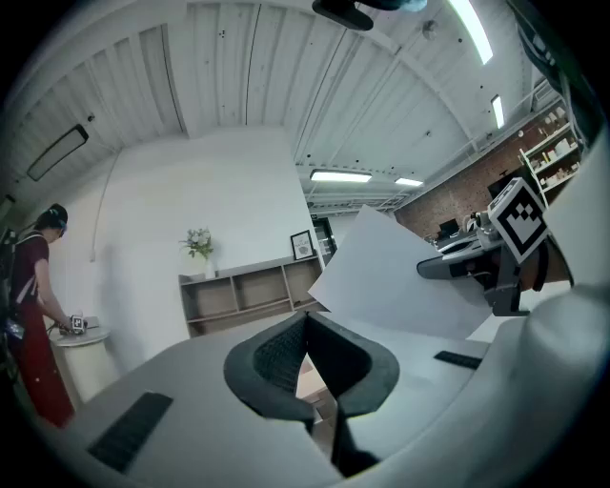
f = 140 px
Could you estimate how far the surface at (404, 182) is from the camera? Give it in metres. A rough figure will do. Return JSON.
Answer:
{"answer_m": 3.56}
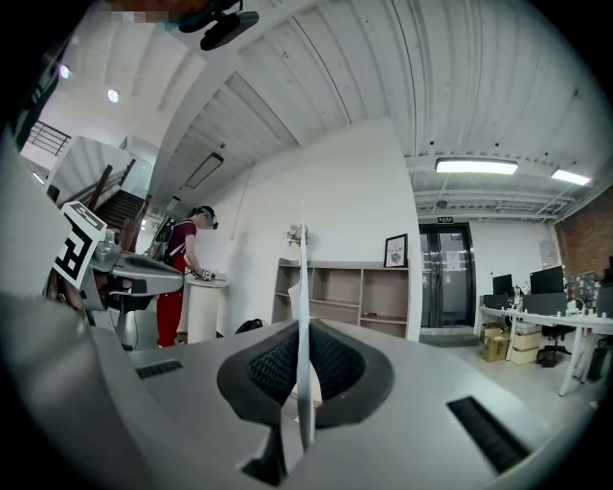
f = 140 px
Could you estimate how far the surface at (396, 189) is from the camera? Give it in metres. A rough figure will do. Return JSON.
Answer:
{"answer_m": 1.00}
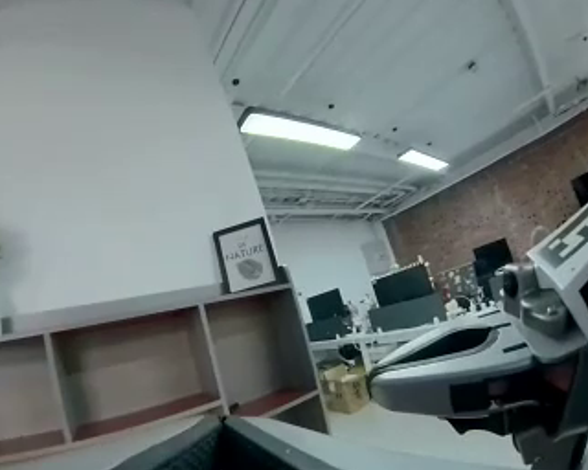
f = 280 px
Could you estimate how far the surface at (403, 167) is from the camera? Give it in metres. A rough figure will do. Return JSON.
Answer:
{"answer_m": 5.23}
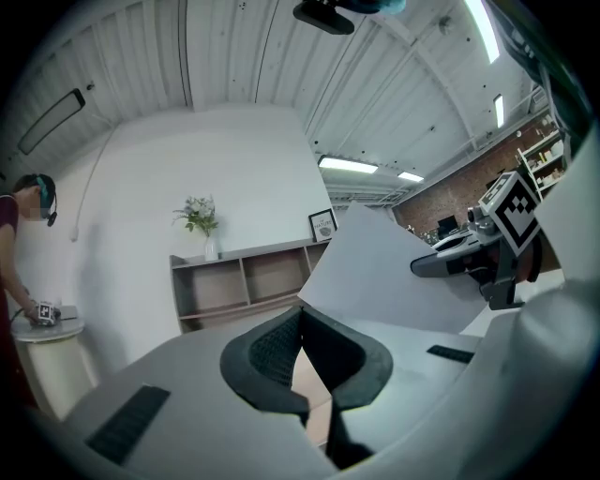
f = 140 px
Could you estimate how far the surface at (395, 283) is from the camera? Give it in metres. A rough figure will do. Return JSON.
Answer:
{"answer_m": 0.19}
